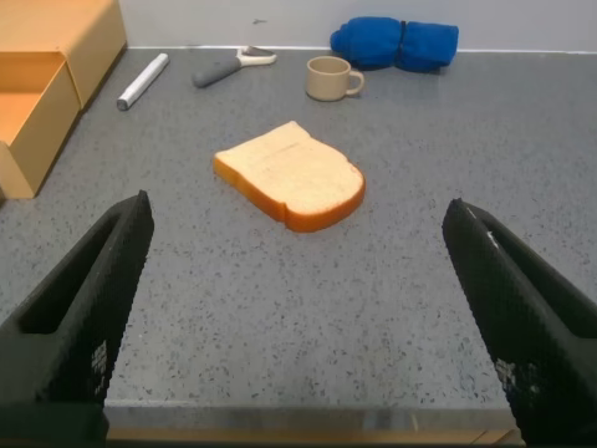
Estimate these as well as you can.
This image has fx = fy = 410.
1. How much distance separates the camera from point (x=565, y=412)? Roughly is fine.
8 cm
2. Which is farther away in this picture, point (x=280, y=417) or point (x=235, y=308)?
Point (x=235, y=308)
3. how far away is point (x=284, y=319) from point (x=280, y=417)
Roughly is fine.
7 cm
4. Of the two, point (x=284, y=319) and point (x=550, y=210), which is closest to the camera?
Point (x=284, y=319)
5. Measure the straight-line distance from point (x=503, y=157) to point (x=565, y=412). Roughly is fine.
43 cm
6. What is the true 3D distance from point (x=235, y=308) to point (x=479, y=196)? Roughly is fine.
26 cm
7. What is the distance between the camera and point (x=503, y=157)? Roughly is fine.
45 cm
